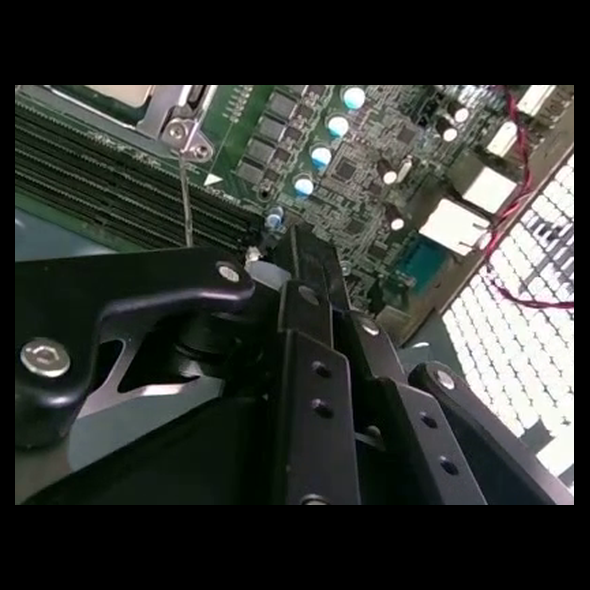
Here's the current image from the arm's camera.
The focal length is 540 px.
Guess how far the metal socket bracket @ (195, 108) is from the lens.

around 216 mm

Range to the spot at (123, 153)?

around 227 mm

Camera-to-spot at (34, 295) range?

around 80 mm

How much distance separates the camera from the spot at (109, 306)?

around 87 mm

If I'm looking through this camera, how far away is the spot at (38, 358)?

around 70 mm

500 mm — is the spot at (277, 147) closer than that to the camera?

yes

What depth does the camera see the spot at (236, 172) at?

around 233 mm

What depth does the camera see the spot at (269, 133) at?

around 218 mm

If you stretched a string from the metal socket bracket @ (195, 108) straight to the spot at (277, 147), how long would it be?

around 36 mm

